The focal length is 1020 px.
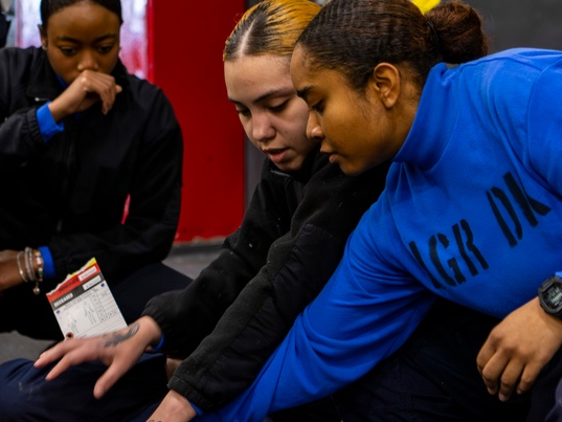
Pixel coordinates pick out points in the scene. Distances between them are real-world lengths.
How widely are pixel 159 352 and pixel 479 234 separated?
2.27 feet

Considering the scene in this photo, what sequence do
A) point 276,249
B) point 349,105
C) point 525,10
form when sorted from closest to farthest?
point 349,105 → point 276,249 → point 525,10

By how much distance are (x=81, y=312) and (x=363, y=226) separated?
0.60 meters

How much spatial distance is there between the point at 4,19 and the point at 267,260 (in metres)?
1.38

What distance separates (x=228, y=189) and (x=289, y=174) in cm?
274

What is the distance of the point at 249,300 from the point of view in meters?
1.66

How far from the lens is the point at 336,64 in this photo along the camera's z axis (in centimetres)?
143

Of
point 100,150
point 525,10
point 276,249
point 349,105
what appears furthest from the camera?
point 525,10

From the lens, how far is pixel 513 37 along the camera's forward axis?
3724 millimetres

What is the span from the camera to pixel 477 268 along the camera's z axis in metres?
1.44

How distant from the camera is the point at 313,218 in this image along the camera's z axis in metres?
1.67

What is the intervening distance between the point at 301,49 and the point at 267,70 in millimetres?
204

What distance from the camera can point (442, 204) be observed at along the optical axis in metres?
1.46

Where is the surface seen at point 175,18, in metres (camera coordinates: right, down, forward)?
(-0.44, -0.80, 4.28)

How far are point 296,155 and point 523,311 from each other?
0.55 meters

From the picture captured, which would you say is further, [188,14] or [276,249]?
[188,14]

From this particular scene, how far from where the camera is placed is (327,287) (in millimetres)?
1618

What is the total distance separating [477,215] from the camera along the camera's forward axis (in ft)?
4.68

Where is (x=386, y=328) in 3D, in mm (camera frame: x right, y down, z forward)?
(169, 188, 1617)

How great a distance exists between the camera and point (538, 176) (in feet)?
4.51

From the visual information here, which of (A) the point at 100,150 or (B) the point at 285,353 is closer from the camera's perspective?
(B) the point at 285,353

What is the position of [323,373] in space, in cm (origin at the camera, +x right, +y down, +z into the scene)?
(7, 26, 160)

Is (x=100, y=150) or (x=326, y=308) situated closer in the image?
(x=326, y=308)
